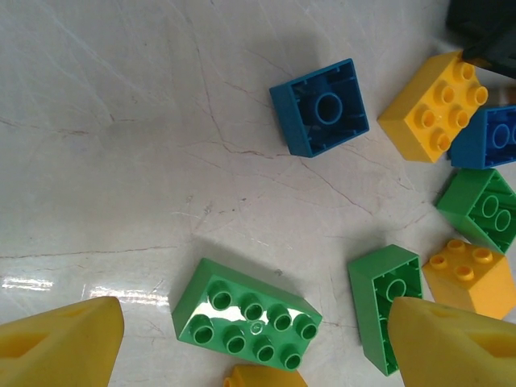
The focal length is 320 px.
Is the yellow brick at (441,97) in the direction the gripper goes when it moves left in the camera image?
no
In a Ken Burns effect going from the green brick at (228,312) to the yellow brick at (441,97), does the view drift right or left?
right
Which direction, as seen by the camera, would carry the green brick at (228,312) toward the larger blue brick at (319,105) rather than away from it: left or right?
right
